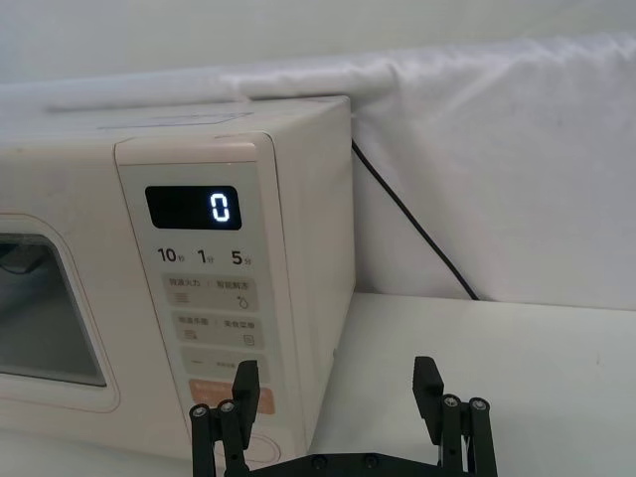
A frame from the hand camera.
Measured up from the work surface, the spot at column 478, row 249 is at 2.8 in.
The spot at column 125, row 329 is 5.4 in above the work surface.
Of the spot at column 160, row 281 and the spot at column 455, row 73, the spot at column 160, row 281 is lower.
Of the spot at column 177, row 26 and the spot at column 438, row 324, the spot at column 438, row 324 is lower.
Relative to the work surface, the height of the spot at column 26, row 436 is 0.0 in.
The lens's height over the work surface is 11.0 in.
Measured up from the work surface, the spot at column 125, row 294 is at 6.4 in.
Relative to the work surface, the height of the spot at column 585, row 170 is 6.7 in.
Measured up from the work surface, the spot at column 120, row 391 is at 3.2 in.
